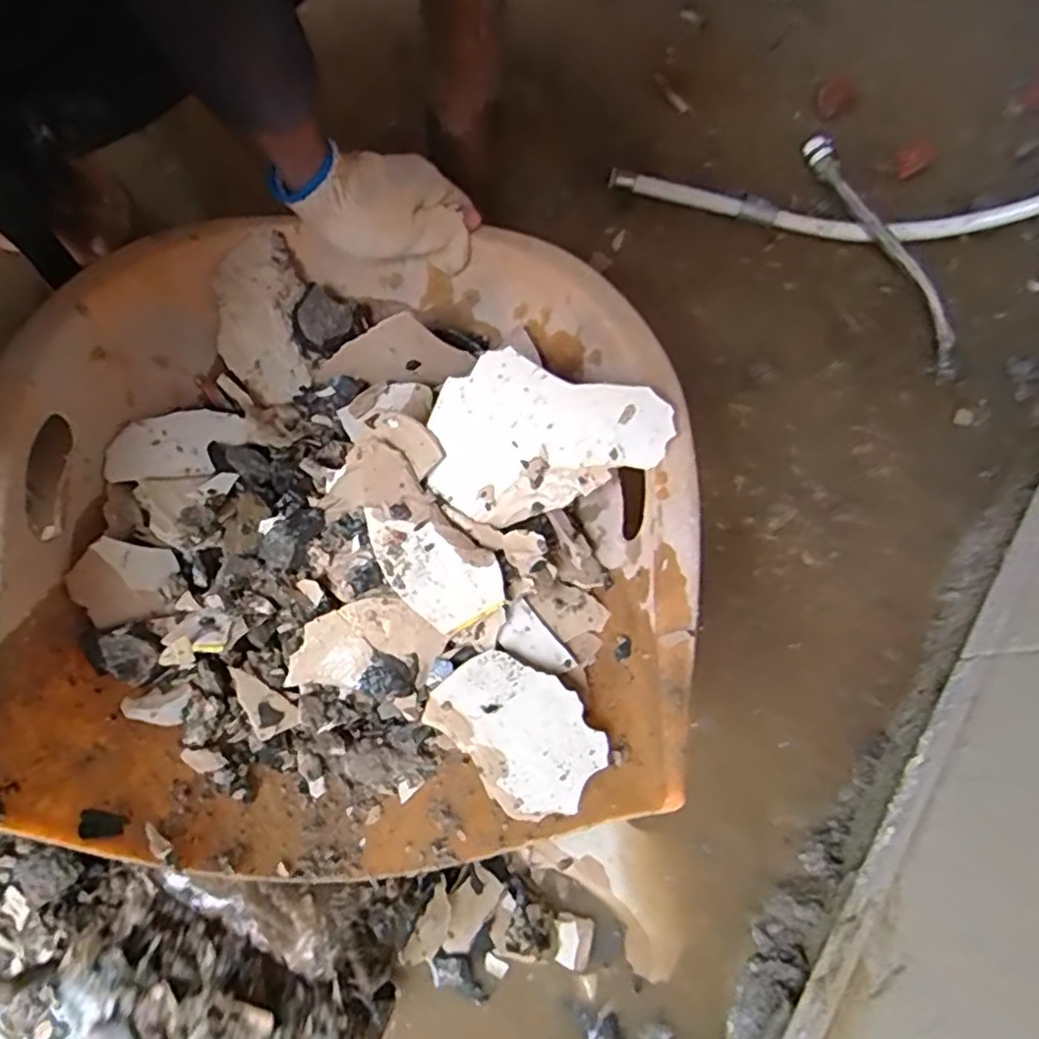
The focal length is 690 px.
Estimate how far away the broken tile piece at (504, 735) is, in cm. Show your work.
Edges: (451, 672), (576, 814)
Actual span ≈ 10.0 cm
Span in pixels = √((576 - 451)² + (814 - 672)²) = 189 px
Distance = focal length × actual span / span in pixels = 690 × 10.0 / 189 = 36.5 cm
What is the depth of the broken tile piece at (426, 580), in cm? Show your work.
Edges: (366, 508), (495, 614)
Actual span ≈ 9.5 cm
Span in pixels = √((495 - 366)² + (614 - 508)²) = 167 px
Distance = focal length × actual span / span in pixels = 690 × 9.5 / 167 = 39.3 cm
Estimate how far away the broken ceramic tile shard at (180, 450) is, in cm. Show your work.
Edges: (107, 449), (255, 437)
Actual span ≈ 10.1 cm
Span in pixels = √((255 - 107)² + (449 - 437)²) = 148 px
Distance = focal length × actual span / span in pixels = 690 × 10.1 / 148 = 47.1 cm
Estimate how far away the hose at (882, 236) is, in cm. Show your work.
Edges: (811, 138), (954, 367)
Actual span ≈ 23.2 cm
Span in pixels = √((954 - 811)² + (367 - 138)²) = 270 px
Distance = focal length × actual span / span in pixels = 690 × 23.2 / 270 = 59.3 cm
